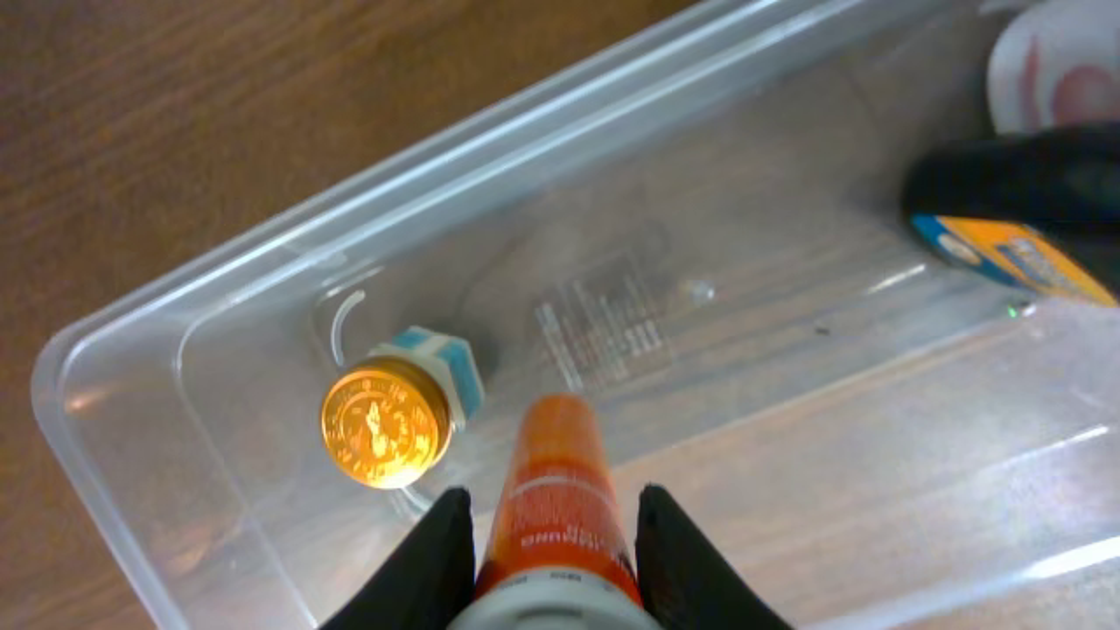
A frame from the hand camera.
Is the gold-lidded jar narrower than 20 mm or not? No
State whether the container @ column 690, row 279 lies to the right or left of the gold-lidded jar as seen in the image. Right
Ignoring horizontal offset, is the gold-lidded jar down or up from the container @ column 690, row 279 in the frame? Down
